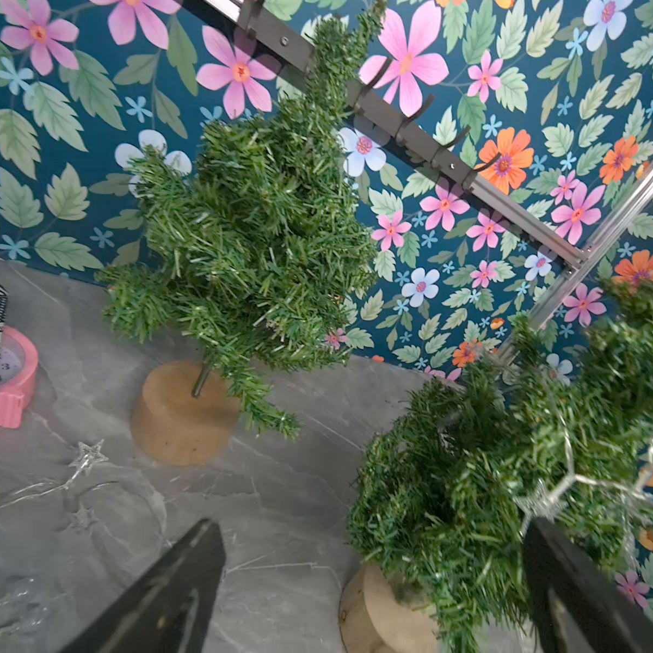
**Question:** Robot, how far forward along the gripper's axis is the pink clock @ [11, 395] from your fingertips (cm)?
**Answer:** 20.3cm

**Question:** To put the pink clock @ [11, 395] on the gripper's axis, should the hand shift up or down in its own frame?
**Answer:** down

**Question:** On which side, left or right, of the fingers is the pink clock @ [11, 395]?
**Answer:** left

